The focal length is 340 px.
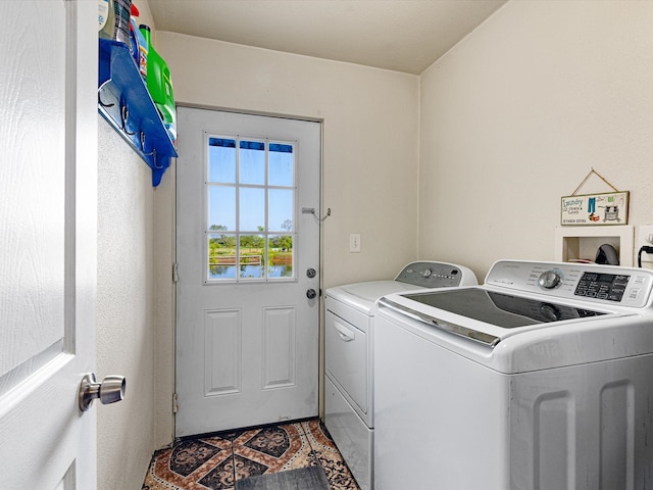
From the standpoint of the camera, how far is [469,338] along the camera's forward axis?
881mm

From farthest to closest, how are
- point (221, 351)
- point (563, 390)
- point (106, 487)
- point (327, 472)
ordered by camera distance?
point (221, 351) > point (327, 472) > point (106, 487) > point (563, 390)

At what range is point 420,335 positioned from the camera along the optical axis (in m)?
1.07

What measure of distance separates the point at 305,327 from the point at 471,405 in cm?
146

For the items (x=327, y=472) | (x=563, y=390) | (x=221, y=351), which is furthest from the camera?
(x=221, y=351)

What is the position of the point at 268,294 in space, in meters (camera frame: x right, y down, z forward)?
(-0.37, 0.32, 2.16)

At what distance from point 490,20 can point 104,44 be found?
184 centimetres

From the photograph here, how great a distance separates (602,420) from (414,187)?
1.79 meters

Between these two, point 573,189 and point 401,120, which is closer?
point 573,189

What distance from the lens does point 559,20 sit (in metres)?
1.42

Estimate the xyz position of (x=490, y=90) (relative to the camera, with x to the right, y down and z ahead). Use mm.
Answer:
(865, -817, 1794)

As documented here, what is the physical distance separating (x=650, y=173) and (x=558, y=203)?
0.33 meters

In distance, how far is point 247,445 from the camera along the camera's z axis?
1974 mm

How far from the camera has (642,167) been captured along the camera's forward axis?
1152 millimetres

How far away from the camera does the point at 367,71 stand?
230 cm

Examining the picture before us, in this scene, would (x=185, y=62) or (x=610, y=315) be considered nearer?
(x=610, y=315)

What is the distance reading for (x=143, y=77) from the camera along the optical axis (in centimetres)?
110

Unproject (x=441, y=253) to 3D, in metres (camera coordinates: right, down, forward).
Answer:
(0.74, 0.06, 2.19)

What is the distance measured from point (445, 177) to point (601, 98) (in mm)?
931

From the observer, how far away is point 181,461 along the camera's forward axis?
1.83m

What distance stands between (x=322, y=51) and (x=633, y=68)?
1554mm

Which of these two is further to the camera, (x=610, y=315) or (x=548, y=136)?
(x=548, y=136)

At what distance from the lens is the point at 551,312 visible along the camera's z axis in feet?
3.42
